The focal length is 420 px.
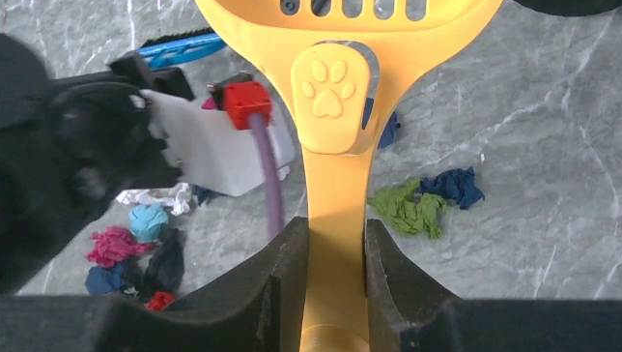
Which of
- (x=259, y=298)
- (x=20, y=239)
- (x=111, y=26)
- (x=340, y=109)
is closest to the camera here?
(x=259, y=298)

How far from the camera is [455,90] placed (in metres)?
0.392

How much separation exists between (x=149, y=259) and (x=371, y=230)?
38.2 cm

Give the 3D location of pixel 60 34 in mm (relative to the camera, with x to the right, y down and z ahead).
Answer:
(-308, -175, 546)

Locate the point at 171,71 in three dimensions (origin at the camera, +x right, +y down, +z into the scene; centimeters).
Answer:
(-7.9, -6.0, 24.7)

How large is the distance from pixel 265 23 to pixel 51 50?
0.519m

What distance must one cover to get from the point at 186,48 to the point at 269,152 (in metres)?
0.212

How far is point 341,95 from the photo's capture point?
0.363 feet

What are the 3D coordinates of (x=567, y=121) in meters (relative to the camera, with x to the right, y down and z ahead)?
(0.233, -0.050, 0.358)

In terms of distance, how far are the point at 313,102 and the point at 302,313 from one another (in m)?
0.061

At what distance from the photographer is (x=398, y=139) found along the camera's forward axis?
0.401m

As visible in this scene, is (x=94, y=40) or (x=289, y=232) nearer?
(x=289, y=232)

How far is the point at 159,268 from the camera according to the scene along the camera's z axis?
0.435 meters

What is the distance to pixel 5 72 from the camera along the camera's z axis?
155 mm

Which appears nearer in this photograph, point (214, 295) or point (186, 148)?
point (214, 295)

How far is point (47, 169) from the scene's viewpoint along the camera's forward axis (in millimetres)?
192

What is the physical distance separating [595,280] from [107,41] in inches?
22.68

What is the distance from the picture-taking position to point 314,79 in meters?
0.112

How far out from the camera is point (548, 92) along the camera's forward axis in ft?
1.204

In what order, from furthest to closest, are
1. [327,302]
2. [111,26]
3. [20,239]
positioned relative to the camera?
[111,26], [20,239], [327,302]

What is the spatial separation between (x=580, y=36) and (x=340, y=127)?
37.1 centimetres

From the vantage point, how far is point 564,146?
14.00 inches
